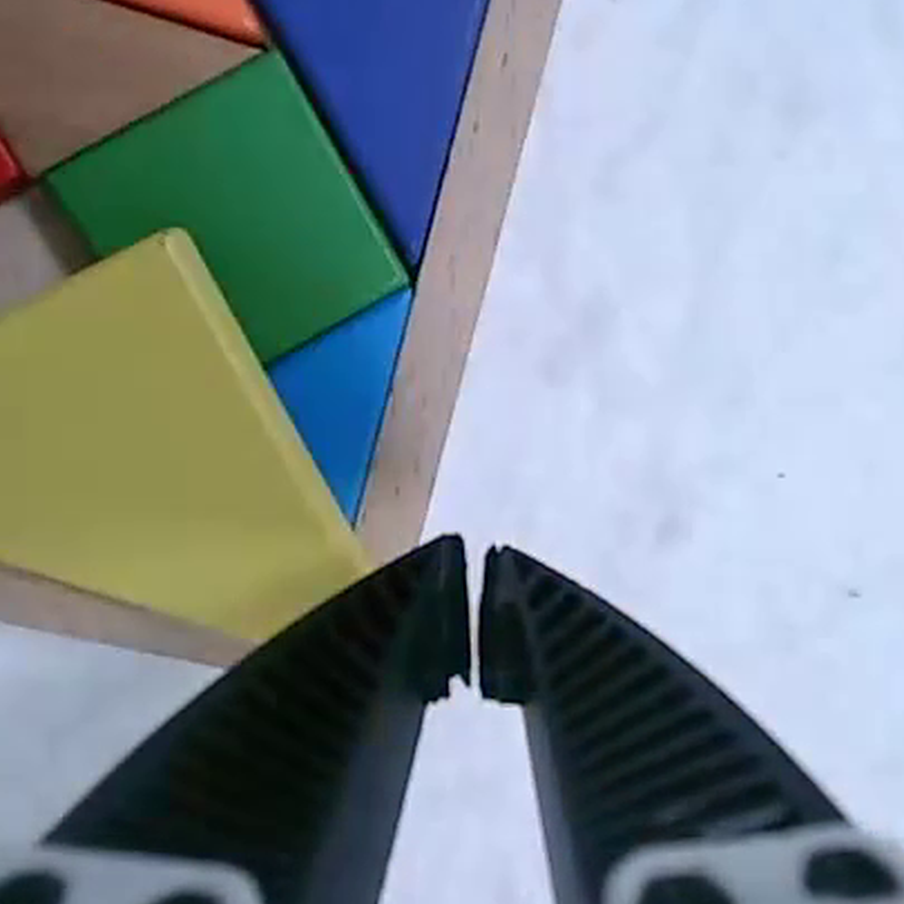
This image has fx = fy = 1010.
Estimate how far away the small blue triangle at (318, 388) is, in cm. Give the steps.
True size ≈ 1.6 cm
Edges: (272, 377), (384, 405)
Apparent size = √((384 − 272)² + (405 − 377)²) = 115 px
Depth = focal length × true size / apparent size = 1010 × 1.6 / 115 = 14.1 cm
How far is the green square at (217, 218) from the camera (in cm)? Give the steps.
True size ≈ 3.5 cm
Edges: (157, 113), (291, 347)
Apparent size = √((291 − 157)² + (347 − 113)²) = 270 px
Depth = focal length × true size / apparent size = 1010 × 3.5 / 270 = 13.1 cm
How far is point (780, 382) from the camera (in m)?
0.156
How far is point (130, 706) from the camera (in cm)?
15.3
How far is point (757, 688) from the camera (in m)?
0.166
